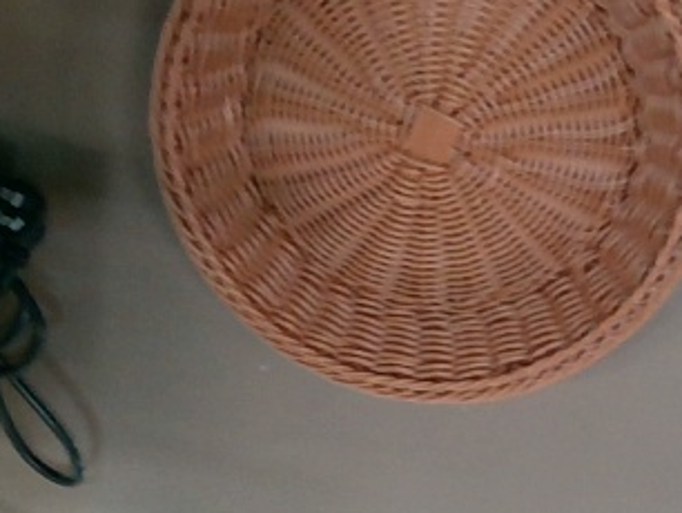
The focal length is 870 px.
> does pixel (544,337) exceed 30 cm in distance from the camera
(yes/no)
yes
